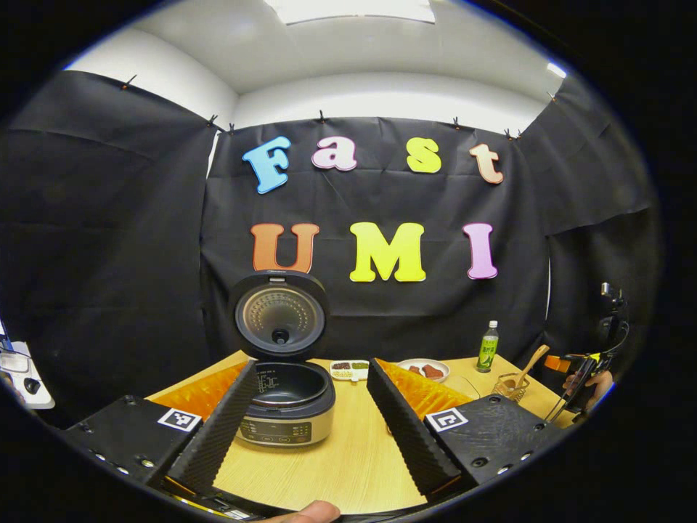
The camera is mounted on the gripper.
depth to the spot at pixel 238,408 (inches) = 3.5
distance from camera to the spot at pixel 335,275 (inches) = 39.1
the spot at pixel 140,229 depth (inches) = 23.7
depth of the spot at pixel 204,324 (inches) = 35.8
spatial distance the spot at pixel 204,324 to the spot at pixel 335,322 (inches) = 24.7
